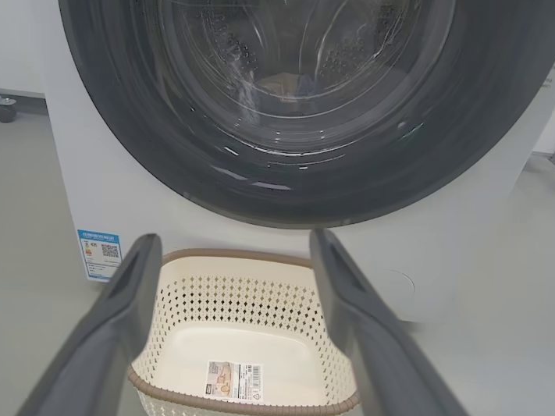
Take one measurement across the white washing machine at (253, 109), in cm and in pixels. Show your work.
Physical size: about 56.2 cm
Edge pixels: (49, 109), (549, 109)
Size in the image = 549 - 49 = 500 px
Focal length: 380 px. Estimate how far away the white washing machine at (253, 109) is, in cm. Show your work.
Depth = focal length * physical size / size in the image = 380 * 56.2 / 500 = 42.7 cm
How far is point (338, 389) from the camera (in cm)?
46.3
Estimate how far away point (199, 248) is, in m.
0.55
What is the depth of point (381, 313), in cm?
7.6
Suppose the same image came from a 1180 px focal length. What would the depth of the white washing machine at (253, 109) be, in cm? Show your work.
Depth = focal length * physical size / size in the image = 1180 * 56.2 / 500 = 132.6 cm
